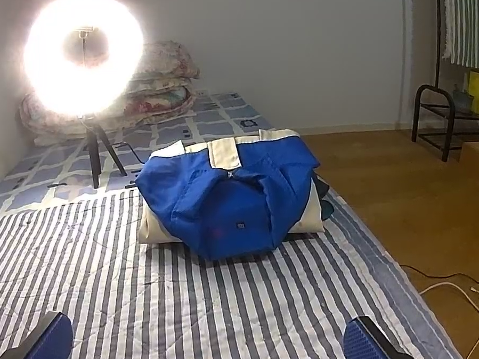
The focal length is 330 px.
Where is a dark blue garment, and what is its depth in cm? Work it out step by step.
Location: (222, 212)
Edges: (153, 211), (310, 190)
Size in pixels = sqrt((310 - 153)**2 + (211 - 190)**2) = 158 px
Real size ~ 27.7 cm
Depth = focal length * real size / size in pixels = 330 * 27.7 / 158 = 57.9 cm
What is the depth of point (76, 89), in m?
0.757
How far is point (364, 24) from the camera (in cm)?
165.1
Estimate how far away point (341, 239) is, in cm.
56.6
